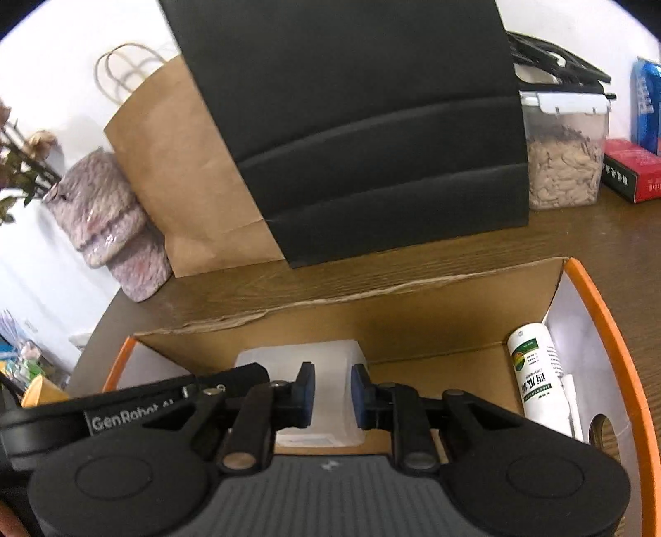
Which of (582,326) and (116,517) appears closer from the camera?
(116,517)

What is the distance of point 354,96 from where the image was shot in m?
0.199

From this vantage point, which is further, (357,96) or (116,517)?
(357,96)

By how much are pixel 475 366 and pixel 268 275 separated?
0.784ft

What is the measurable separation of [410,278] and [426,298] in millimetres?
103

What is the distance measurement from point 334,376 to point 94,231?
0.393m

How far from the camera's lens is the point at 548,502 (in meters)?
0.035

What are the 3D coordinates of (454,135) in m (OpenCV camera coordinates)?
(0.098, -0.129, 0.207)

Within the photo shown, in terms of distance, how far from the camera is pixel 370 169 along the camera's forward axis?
0.797 feet

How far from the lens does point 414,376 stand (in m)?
0.195

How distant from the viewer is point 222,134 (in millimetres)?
234

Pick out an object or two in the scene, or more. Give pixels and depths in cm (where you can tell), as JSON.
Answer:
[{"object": "green label", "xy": [535, 376], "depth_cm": 13.9}, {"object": "red carton", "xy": [632, 174]}, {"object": "box", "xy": [599, 314]}]

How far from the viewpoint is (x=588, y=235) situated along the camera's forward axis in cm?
20.9

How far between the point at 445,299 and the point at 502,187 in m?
0.149

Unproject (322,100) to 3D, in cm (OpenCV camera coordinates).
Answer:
(-0.7, -15.4, 20.5)

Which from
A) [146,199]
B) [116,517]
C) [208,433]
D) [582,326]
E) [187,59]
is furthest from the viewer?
[146,199]

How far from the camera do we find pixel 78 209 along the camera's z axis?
0.298m

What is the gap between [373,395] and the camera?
0.340 feet
